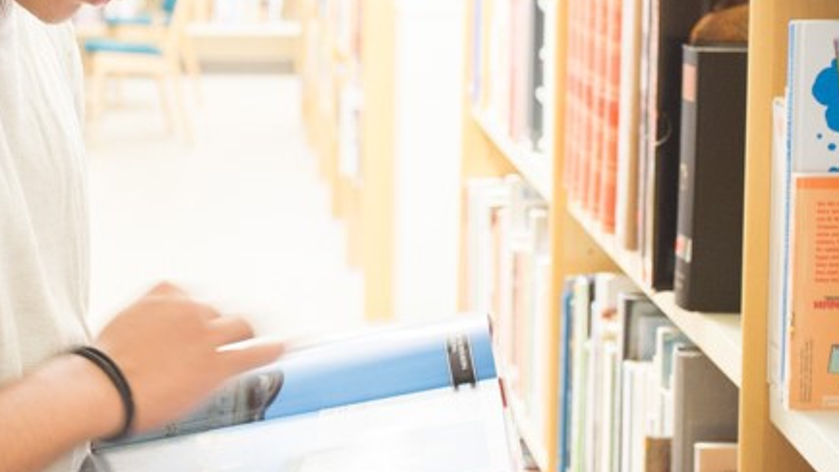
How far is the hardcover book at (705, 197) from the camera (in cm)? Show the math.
Edge pixels: (714, 45), (707, 313)
Real size ≈ 25.2 cm
Apparent size = √((714 - 707)² + (313 - 45)²) = 268 px
Focal length ≈ 1760 px
Distance = focal length · real size / apparent size = 1760 · 25.2 / 268 = 165.5 cm
